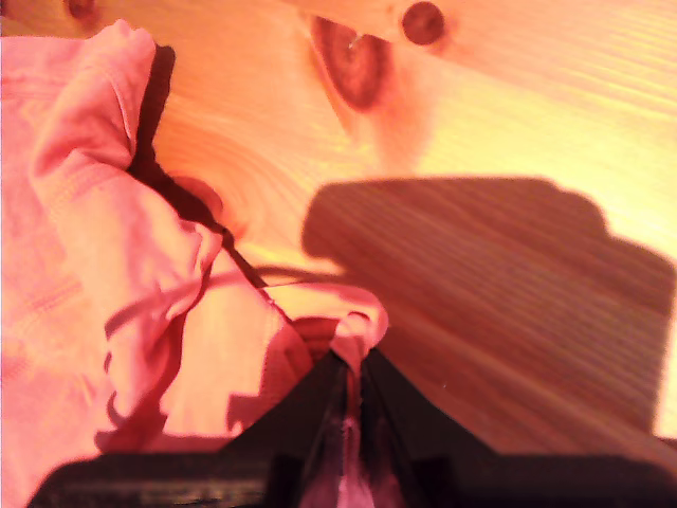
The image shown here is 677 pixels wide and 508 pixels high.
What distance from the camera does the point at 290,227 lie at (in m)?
0.170

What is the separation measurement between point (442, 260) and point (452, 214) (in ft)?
0.050

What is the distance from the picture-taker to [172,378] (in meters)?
0.161

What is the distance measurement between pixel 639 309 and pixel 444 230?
0.192 feet

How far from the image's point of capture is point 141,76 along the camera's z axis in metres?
0.184

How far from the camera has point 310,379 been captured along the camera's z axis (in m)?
0.106

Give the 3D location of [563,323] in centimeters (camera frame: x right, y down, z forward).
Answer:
(6.4, 2.0, 14.1)

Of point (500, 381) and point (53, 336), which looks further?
point (53, 336)

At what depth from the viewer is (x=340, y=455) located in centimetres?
11.2

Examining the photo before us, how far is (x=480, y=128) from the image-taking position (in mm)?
154

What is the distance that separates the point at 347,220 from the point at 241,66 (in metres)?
0.074

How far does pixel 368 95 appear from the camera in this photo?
16.6 cm

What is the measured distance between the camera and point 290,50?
176mm

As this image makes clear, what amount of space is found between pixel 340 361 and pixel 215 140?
4.20 inches

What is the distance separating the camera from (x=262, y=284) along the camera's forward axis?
0.560 feet

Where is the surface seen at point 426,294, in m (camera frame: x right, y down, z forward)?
(0.026, 0.013, 0.154)

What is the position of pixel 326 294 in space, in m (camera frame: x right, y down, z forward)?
(-0.006, 0.013, 0.148)

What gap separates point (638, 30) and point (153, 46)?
0.167 meters

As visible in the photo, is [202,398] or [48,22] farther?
[48,22]

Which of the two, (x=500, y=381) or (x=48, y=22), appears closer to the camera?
(x=500, y=381)

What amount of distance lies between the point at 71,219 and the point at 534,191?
0.510 ft
